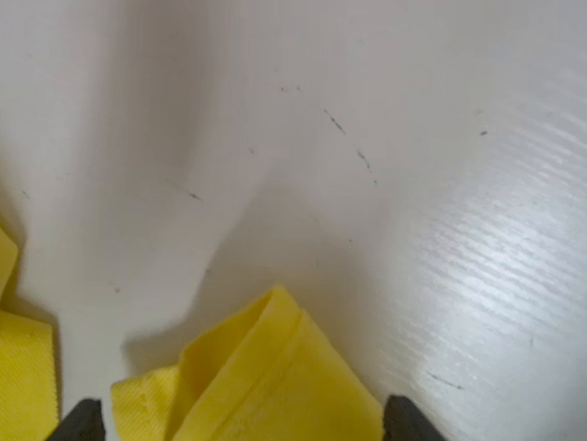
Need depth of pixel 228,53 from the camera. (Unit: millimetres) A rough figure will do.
Roughly 138 mm.
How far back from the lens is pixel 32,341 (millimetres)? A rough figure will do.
Somewhere near 153 mm.
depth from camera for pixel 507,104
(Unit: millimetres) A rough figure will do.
131 mm from the camera.
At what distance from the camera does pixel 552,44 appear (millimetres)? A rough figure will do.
128 mm from the camera.
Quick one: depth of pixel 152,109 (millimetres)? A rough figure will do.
144 mm or so.
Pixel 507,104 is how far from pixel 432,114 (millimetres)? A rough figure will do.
Straight line: 21 mm.
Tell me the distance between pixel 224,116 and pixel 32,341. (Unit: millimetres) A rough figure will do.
It's about 108 mm.
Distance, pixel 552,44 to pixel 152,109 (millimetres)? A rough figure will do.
The distance is about 127 mm.
